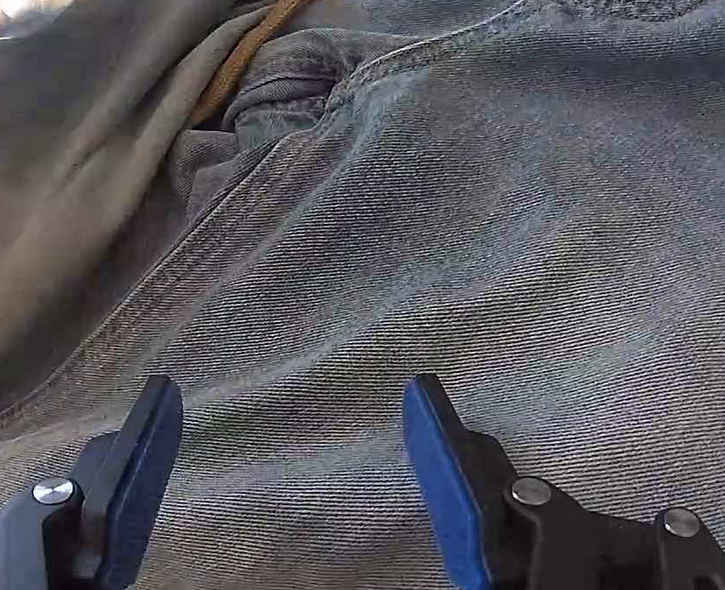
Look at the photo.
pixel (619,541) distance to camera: 75 mm
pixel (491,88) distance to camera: 173 mm
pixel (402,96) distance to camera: 176 mm
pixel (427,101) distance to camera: 174 mm
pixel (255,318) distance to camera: 168 mm
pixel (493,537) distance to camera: 76 mm
